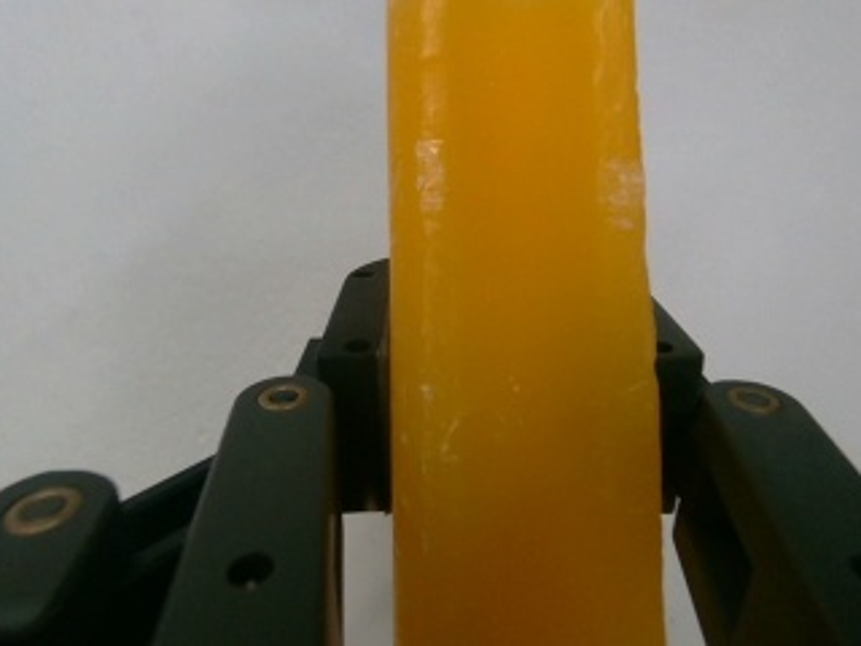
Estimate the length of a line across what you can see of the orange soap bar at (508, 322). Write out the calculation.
True size ≈ 3.4 cm
Edge pixels: (392, 325), (653, 320)
Size in the image = √((653 − 392)² + (325 − 320)²) = 261 px
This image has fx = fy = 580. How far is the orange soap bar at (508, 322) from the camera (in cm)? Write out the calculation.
Depth = focal length × true size ÷ size in the image = 580 × 3.4 ÷ 261 = 7.6 cm
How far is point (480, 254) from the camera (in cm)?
7.5
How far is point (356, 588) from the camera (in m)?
0.158
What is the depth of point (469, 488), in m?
0.072
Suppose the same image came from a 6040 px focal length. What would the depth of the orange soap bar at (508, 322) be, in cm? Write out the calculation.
Depth = focal length × true size ÷ size in the image = 6040 × 3.4 ÷ 261 = 78.7 cm
